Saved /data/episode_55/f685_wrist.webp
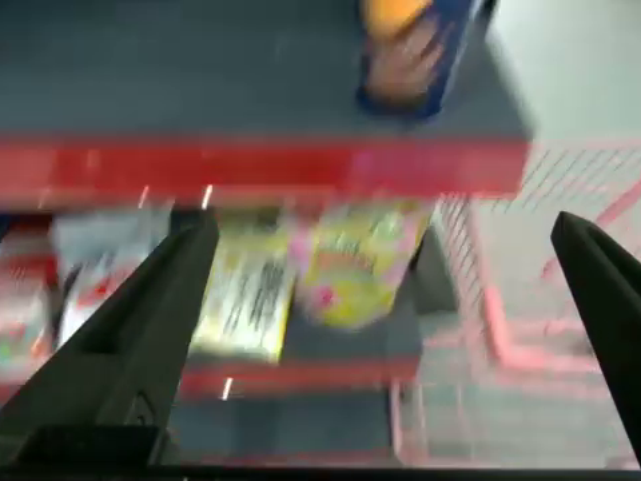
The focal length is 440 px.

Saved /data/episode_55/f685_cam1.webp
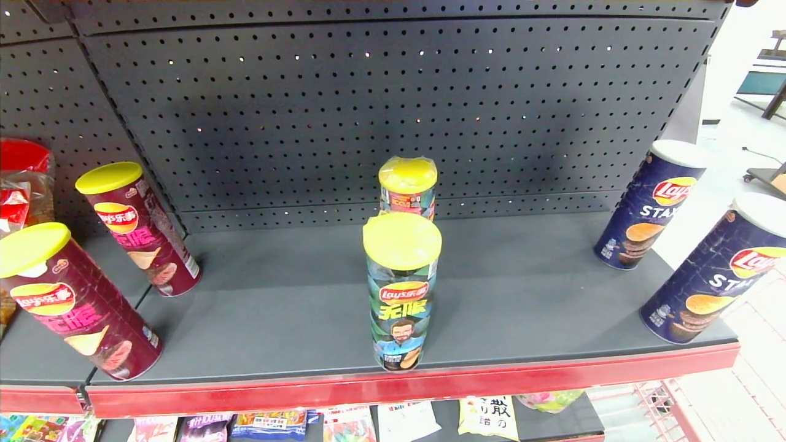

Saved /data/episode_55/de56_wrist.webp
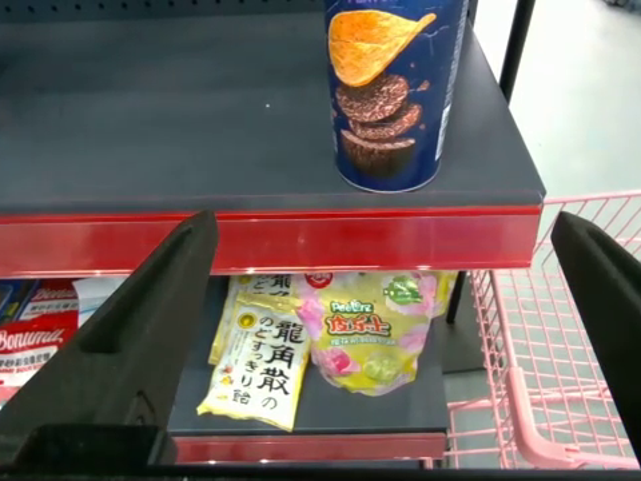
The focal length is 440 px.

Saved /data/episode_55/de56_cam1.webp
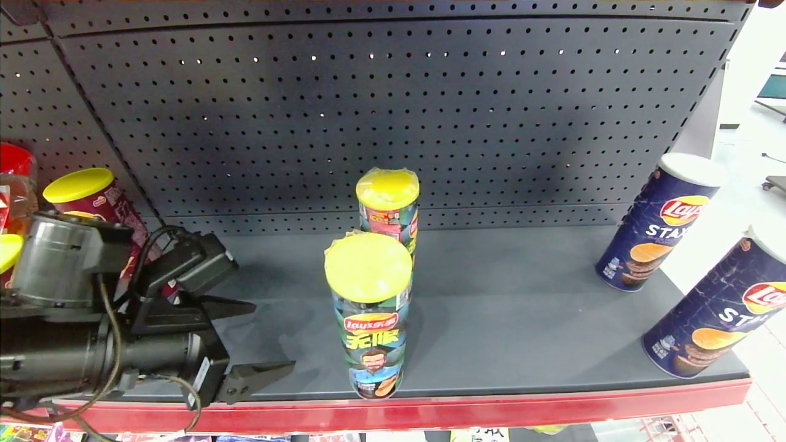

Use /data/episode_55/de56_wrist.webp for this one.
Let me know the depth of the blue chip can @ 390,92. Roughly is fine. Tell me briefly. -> Around 216mm.
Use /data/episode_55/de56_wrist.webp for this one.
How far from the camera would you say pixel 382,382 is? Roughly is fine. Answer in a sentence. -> I'd estimate 587mm.
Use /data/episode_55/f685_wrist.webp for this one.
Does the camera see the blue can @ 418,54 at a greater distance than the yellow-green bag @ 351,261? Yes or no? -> No
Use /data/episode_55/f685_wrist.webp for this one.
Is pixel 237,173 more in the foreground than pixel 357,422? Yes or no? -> Yes
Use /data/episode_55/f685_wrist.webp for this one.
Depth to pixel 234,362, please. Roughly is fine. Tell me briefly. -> Maybe 639mm.
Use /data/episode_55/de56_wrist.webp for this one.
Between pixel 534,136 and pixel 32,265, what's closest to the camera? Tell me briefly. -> Pixel 32,265, it seems.
